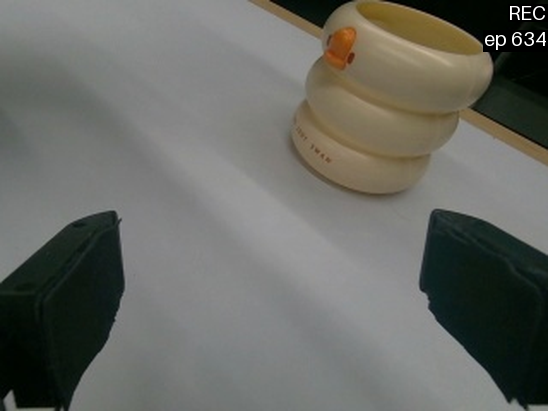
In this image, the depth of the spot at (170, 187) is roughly 21.9 centimetres.
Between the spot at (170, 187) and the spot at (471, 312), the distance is 17.5 centimetres.
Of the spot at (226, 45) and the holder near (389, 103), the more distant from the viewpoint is the spot at (226, 45).
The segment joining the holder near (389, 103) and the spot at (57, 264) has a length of 19.6 centimetres.
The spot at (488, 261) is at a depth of 7.8 centimetres.
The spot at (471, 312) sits 8.2 centimetres from the camera.
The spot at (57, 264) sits 6.6 centimetres from the camera.
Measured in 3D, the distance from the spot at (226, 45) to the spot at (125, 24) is 10.3 centimetres.
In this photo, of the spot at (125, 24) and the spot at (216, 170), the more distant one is the spot at (125, 24).
